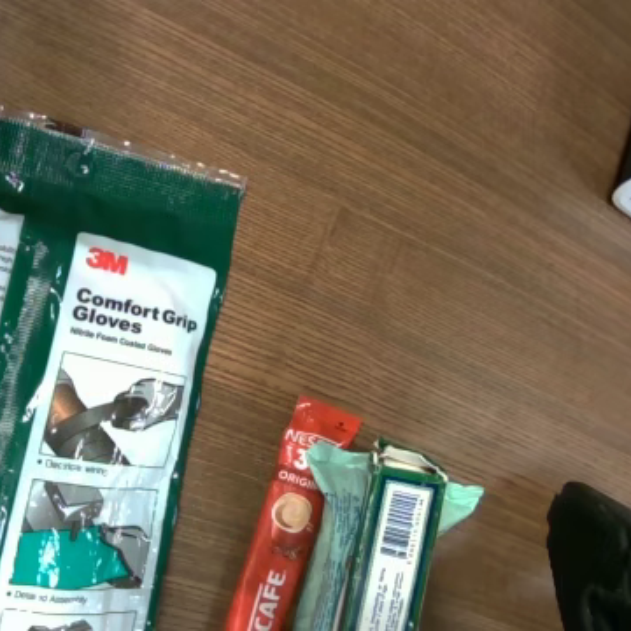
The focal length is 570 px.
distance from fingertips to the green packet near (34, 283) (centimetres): 15.1
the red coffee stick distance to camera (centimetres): 25.5
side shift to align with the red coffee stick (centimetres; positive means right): +2.8
